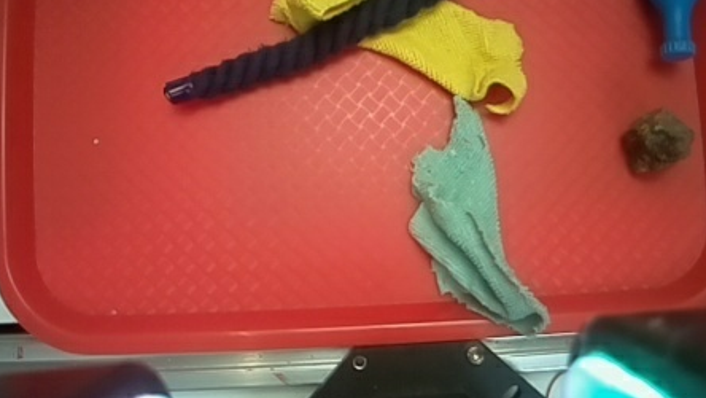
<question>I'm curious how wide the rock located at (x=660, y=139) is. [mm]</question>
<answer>roughly 36 mm</answer>
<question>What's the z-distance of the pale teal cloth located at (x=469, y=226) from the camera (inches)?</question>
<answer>About 9.9 in from the camera.</answer>
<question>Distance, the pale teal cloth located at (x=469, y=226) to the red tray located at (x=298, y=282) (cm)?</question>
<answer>It comes to 9.5 cm.</answer>
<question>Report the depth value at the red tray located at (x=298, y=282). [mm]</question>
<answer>The camera is 277 mm from the red tray located at (x=298, y=282).</answer>
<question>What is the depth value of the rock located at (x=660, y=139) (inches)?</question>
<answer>Looks like 10.3 in.</answer>
